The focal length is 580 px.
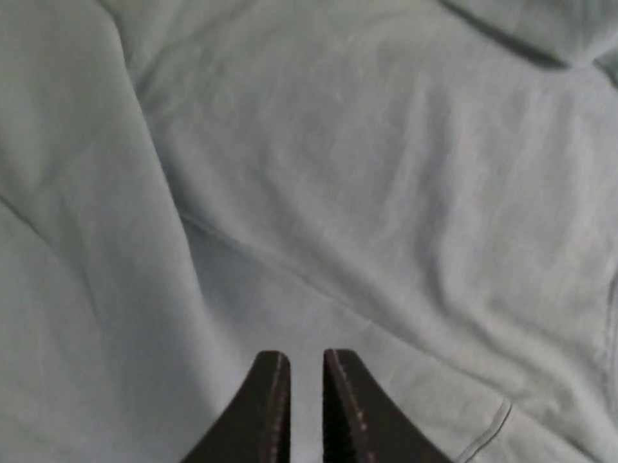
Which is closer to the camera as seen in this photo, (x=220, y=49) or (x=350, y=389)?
(x=350, y=389)

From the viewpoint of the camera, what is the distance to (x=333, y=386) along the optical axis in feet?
0.326

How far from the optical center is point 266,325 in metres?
0.283

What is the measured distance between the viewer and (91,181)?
0.918 feet

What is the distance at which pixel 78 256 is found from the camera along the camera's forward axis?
27.3cm

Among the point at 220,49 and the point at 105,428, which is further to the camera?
the point at 220,49

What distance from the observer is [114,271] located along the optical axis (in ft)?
0.892

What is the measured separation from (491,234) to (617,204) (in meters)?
0.069

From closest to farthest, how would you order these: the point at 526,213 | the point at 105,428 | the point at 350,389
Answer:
the point at 350,389 < the point at 105,428 < the point at 526,213

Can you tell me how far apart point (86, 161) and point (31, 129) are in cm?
3.2

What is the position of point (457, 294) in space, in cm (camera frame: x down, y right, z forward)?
(3.1, 7.3, 29.1)

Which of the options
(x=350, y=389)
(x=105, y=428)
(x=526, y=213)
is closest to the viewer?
(x=350, y=389)

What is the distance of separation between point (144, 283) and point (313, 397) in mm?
97

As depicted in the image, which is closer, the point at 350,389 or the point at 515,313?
the point at 350,389

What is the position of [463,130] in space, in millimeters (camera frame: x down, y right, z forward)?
(-52, 80, 308)

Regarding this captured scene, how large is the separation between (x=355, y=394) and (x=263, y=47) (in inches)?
9.79

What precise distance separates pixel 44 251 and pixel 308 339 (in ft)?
0.434

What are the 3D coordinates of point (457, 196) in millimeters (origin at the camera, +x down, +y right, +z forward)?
(-18, 75, 301)

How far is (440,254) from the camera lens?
0.294 meters

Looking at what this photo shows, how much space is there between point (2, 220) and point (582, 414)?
29.2cm

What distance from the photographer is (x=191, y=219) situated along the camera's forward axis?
0.289 metres

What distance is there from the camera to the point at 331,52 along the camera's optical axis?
0.311m

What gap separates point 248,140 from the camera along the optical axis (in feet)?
0.981
